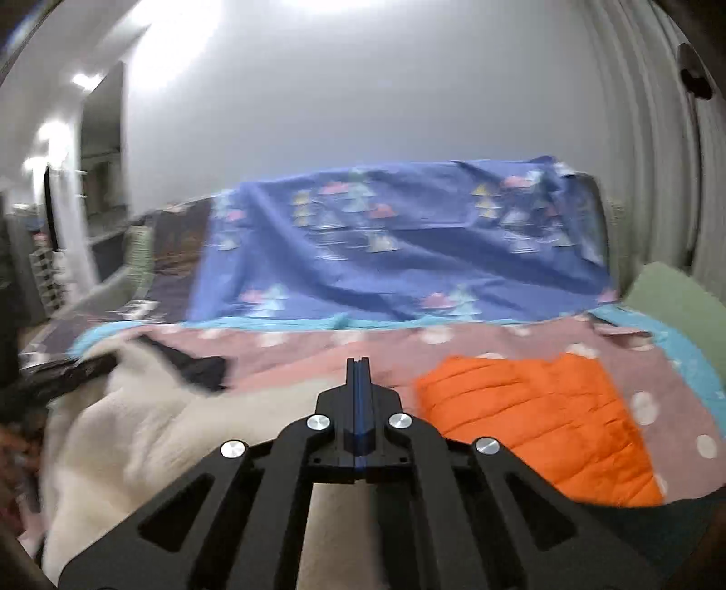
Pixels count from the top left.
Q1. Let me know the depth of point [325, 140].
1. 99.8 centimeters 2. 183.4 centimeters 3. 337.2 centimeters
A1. 1.

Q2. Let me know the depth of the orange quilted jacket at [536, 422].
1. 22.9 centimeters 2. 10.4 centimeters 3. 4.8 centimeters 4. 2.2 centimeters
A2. 1.

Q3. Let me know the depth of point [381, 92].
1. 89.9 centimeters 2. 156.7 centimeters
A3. 1.

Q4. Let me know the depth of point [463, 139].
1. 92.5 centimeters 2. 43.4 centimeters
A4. 1.

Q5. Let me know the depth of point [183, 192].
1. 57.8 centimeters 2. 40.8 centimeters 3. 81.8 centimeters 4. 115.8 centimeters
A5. 4.

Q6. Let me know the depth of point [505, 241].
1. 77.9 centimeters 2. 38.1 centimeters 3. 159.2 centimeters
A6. 1.

